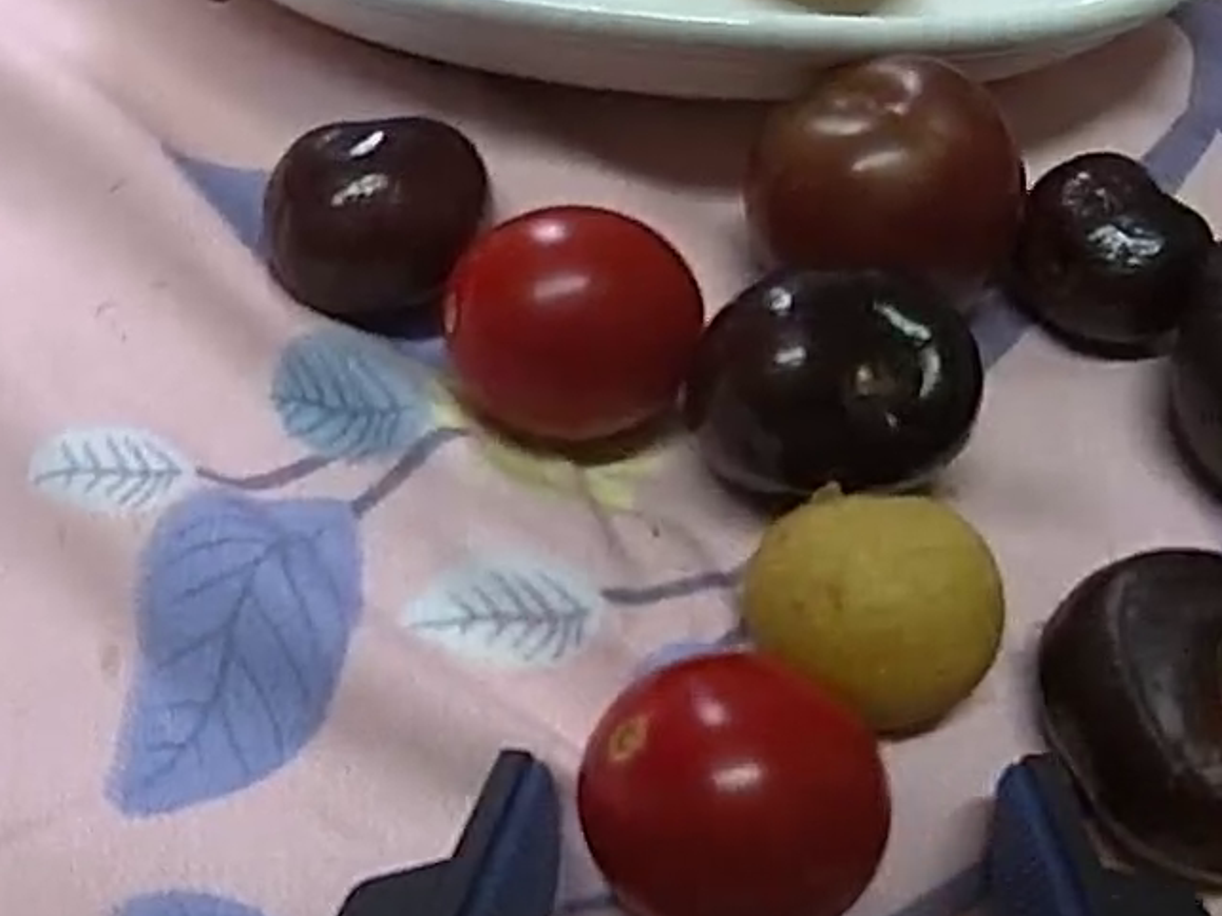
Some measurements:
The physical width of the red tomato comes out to 3.0 cm.
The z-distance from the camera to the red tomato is 10.3 cm.
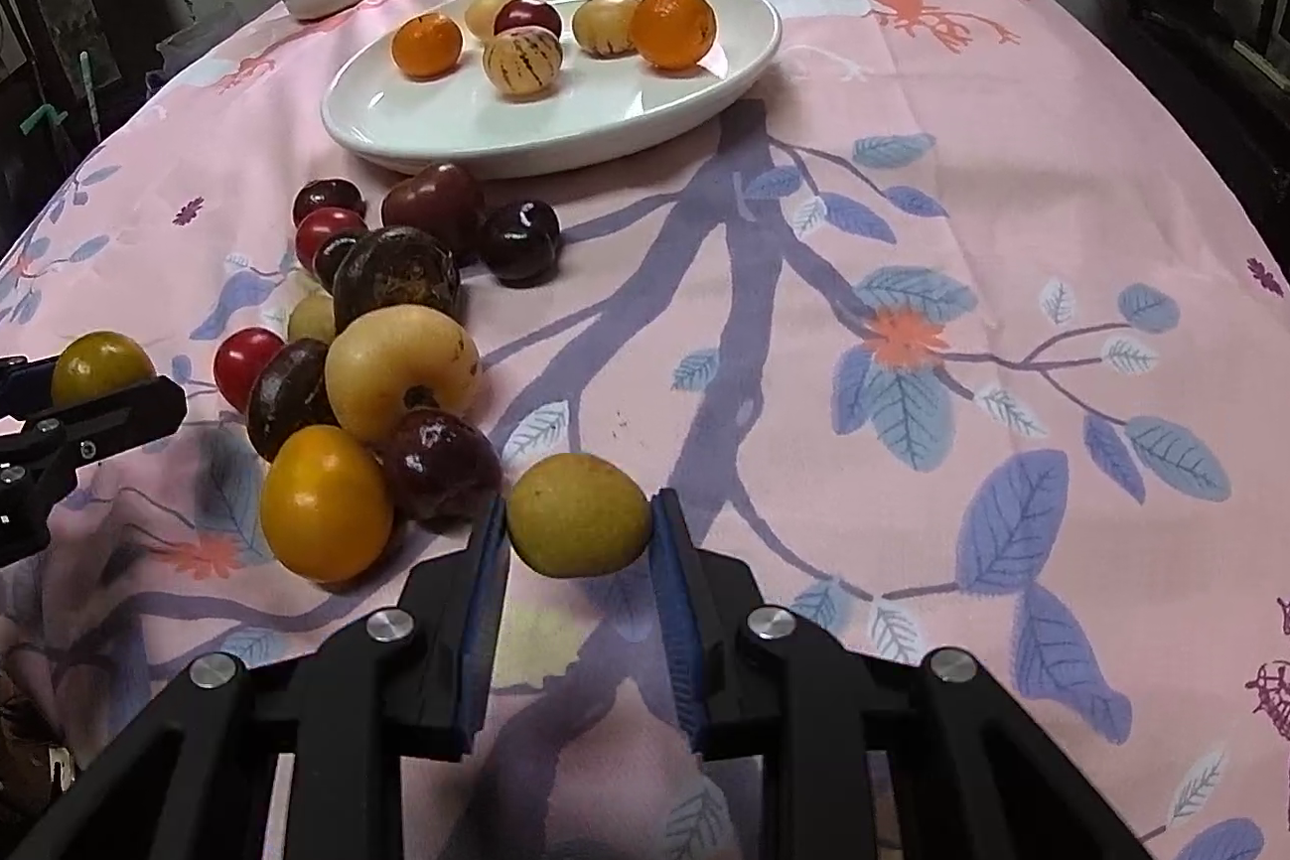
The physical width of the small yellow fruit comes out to 2.7 cm.
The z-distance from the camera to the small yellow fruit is 10.7 cm.
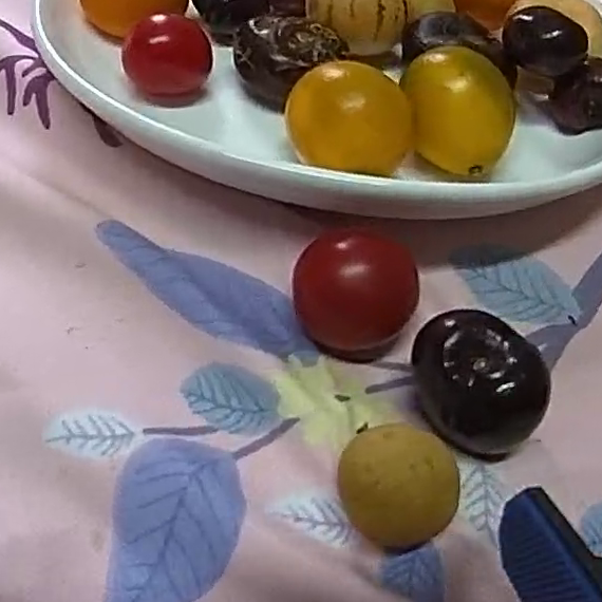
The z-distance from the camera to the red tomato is 15.7 cm.
